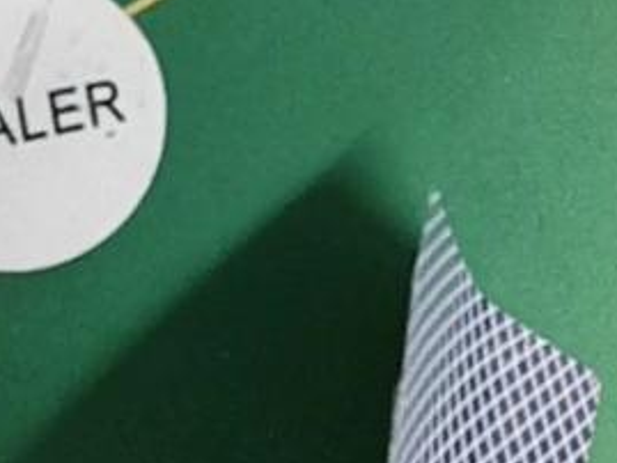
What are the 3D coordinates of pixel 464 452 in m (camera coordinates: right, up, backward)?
(0.025, -0.036, -0.120)

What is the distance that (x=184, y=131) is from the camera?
0.402 ft

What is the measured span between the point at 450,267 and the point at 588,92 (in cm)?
5.0

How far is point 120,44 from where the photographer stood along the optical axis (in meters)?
0.118

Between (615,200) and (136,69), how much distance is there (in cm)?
9.5

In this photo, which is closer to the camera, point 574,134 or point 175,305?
point 175,305

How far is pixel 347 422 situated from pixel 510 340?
0.032 metres

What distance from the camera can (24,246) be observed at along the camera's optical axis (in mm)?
113

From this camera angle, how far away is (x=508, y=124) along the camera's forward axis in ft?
0.460

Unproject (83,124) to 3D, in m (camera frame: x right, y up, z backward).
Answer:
(-0.035, 0.017, -0.116)

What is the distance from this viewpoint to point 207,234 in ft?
0.403

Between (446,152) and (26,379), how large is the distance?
0.081m

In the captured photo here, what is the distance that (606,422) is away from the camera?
14.5cm

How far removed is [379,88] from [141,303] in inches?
2.15

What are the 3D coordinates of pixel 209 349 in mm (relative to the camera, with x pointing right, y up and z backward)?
(-16, -19, -122)

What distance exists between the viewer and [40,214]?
113 millimetres

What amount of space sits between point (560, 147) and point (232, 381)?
76mm

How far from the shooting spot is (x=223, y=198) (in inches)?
4.88

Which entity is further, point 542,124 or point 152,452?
point 542,124

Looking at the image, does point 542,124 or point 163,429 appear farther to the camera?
point 542,124

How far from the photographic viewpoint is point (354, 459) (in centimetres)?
12.8
